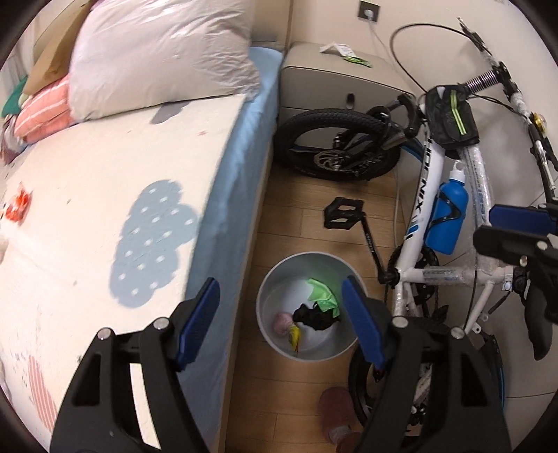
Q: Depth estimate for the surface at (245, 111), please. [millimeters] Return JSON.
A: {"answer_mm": 344}
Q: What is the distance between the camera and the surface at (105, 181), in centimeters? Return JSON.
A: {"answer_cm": 24.4}
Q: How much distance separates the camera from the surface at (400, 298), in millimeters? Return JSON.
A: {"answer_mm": 408}
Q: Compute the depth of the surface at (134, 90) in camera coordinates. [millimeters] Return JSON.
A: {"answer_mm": 281}
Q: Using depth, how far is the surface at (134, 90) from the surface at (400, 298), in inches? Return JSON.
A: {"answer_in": 28.2}
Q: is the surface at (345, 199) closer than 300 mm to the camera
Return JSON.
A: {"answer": false}
